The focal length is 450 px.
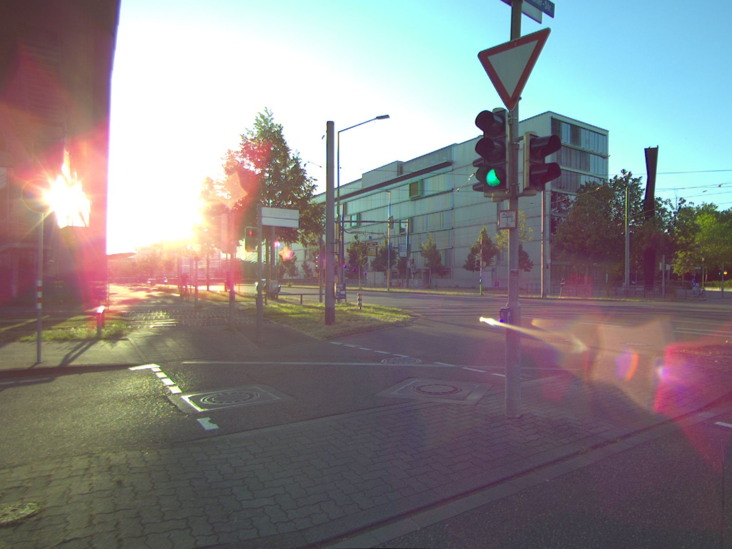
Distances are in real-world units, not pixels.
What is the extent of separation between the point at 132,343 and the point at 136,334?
1571 millimetres

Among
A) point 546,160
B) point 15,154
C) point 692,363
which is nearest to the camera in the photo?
point 546,160

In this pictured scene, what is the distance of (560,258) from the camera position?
69101 mm

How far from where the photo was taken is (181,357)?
9.31m

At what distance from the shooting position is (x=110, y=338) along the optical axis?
11.5 meters

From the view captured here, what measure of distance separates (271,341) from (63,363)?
4293 millimetres

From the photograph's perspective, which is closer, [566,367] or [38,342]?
[566,367]

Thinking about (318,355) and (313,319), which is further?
(313,319)

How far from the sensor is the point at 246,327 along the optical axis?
13.9m

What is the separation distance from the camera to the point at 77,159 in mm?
43139

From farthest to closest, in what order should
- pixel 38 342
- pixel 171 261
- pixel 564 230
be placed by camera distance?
pixel 171 261 > pixel 564 230 > pixel 38 342

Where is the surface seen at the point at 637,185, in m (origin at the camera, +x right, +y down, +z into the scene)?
(37.66, -11.95, 60.93)

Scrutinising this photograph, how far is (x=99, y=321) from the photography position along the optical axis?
1379 cm

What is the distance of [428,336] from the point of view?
1144cm

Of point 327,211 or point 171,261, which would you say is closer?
point 327,211

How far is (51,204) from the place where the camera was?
8.72 metres

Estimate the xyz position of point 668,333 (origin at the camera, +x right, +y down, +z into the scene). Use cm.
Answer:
(800, 150, 1156)

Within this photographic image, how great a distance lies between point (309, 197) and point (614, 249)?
147 ft

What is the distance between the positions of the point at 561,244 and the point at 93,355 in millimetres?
57213

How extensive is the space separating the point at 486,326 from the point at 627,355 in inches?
225

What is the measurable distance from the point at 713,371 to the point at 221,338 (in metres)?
10.3

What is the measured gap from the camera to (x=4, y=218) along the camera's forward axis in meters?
25.7

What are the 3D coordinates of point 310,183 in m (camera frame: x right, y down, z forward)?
(-4.01, -6.36, 33.06)
